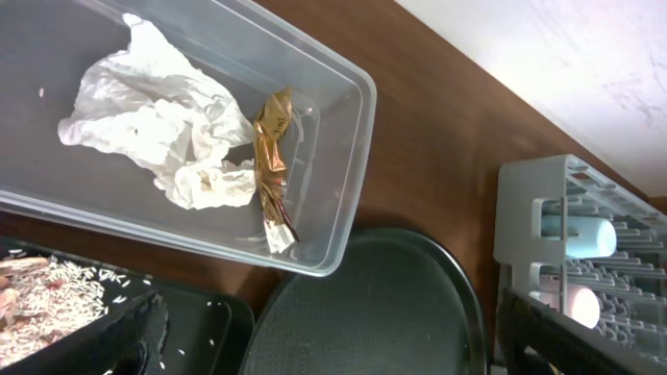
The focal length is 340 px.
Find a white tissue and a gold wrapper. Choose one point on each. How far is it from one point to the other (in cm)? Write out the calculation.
White tissue: at (151, 107), depth: about 26.3 cm
Gold wrapper: at (274, 118), depth: about 32.9 cm
Offset in the image plane: about 8.5 cm
Depth offset = 32.9 - 26.3 = 6.6 cm
Distance = sqrt(offset in the image plane^2 + depth offset^2) = sqrt(8.5^2 + 6.6^2) = 10.8 cm
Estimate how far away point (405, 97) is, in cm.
48.3
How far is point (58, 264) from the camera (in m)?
0.26
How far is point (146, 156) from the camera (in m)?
0.27
